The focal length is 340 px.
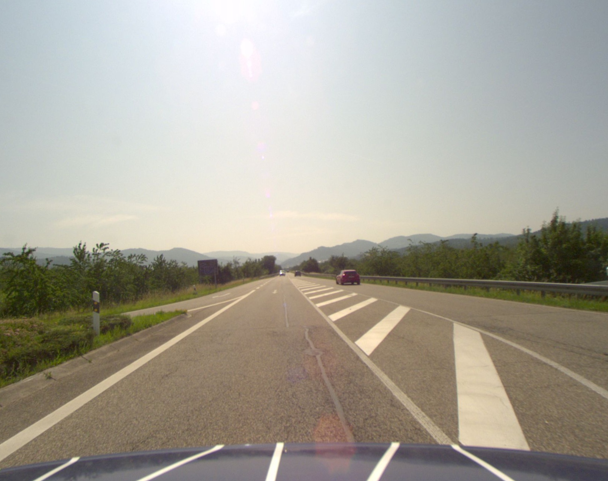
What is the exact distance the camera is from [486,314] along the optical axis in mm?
12208

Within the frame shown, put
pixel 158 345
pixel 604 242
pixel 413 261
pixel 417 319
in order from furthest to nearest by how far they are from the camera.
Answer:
pixel 413 261 → pixel 604 242 → pixel 417 319 → pixel 158 345

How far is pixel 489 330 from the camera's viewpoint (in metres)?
9.03

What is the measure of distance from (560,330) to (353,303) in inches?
395

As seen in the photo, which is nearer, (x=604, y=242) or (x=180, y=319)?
(x=180, y=319)

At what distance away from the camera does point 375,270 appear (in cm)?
5706

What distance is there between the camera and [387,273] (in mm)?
54461

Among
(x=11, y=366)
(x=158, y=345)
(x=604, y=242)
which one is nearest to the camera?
(x=11, y=366)

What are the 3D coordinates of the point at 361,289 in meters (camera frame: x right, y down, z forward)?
(5.07, 4.51, 31.26)

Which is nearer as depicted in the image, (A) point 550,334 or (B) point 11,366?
(B) point 11,366

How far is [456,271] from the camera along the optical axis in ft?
106

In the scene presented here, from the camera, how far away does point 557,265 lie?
18.3 metres

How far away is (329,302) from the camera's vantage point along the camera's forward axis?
18984mm

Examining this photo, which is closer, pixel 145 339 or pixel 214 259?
pixel 145 339

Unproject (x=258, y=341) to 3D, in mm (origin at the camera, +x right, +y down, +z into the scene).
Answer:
(-1112, 2435, 7941)

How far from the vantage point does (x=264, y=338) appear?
835cm

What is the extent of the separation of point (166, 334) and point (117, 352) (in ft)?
8.24

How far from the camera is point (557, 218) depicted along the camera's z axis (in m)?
20.3

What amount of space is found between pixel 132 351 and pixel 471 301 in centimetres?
1503

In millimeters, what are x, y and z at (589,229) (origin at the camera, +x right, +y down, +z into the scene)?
(14673, -462, 18925)

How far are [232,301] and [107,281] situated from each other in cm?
1404

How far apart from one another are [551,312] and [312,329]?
818cm

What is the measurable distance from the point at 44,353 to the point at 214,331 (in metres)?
4.57
